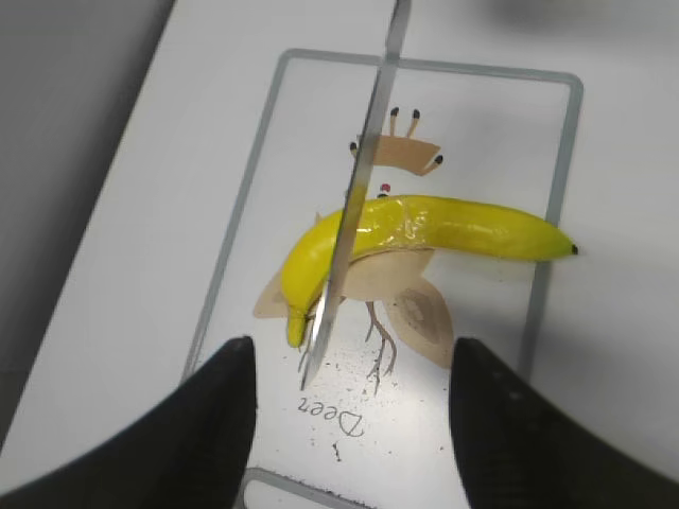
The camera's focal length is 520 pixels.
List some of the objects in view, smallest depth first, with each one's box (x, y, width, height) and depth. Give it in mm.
yellow banana: [281, 195, 296, 152]; 317 mm
white deer placemat: [199, 54, 371, 454]; 331 mm

